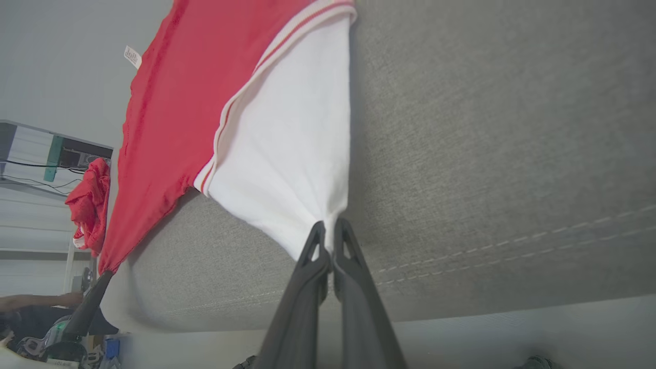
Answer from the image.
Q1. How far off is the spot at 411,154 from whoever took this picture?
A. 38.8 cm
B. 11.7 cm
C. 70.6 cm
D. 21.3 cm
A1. B

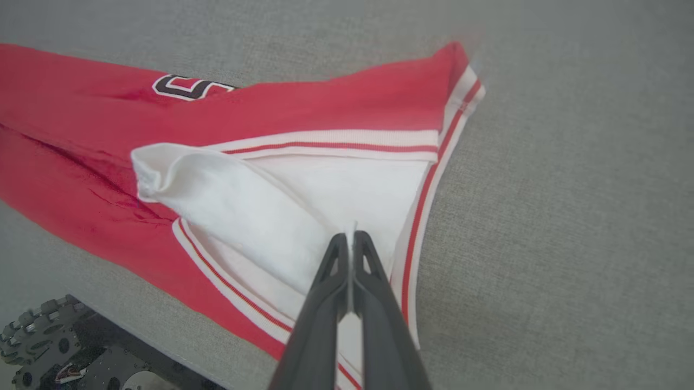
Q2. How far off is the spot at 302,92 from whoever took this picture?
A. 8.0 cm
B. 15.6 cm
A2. B

